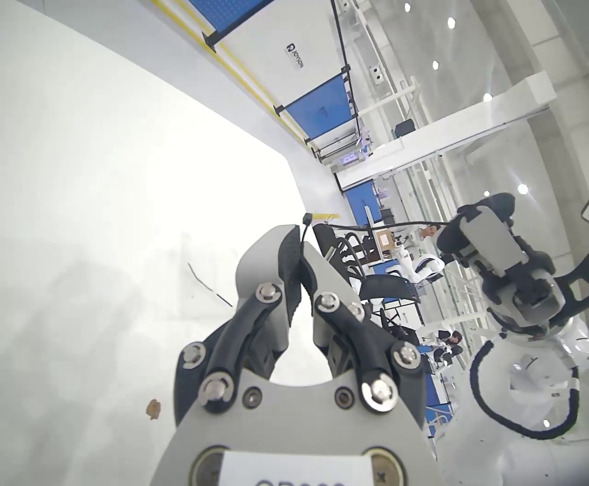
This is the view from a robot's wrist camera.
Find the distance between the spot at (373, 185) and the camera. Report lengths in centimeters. 491.4
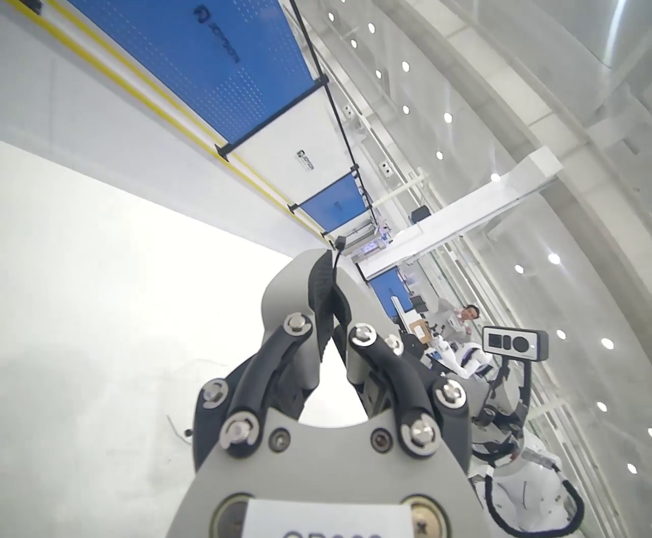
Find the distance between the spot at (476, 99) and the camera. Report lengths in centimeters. 394.8
